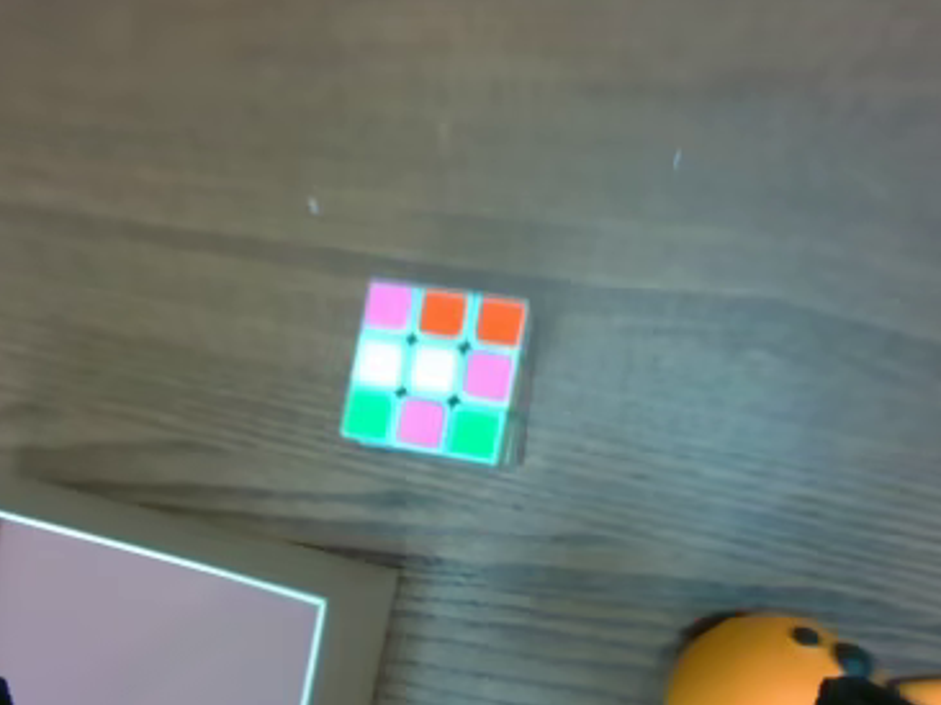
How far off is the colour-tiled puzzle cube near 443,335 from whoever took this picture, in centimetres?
28.1 centimetres
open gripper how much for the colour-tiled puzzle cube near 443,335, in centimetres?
5.7 centimetres
